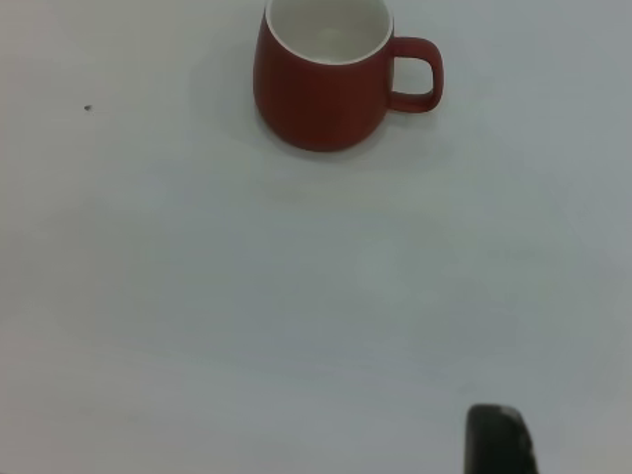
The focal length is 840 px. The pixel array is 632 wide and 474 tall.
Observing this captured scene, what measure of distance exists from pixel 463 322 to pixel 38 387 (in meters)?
0.25

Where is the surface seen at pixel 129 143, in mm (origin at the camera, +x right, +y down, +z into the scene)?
(-125, -63, 572)

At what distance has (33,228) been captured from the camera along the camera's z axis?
1.753ft

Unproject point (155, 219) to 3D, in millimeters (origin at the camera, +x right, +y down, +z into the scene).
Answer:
(-102, -11, 542)

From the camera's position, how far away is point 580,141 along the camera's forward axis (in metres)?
0.59

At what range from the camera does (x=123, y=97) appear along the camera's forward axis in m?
0.59

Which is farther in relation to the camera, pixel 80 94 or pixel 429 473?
pixel 80 94

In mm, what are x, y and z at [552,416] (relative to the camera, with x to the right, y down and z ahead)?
(137, 104, 484)

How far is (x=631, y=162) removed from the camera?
58.2 cm

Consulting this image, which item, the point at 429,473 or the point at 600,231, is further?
the point at 600,231

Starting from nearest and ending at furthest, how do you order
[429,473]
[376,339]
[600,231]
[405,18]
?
1. [429,473]
2. [376,339]
3. [600,231]
4. [405,18]

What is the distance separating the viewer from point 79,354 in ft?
1.61

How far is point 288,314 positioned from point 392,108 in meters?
0.17

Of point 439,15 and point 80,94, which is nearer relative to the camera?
point 80,94

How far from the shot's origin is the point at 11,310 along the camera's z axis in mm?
505

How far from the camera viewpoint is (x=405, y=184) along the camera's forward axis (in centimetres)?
56.5

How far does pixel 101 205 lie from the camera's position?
21.45 inches

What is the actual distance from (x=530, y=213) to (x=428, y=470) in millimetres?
190

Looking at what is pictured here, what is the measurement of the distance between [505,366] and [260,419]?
5.83 inches

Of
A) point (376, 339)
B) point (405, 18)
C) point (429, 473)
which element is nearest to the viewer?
point (429, 473)

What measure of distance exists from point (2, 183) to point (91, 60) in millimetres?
115

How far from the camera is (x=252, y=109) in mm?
591

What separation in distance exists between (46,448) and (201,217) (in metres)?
0.17
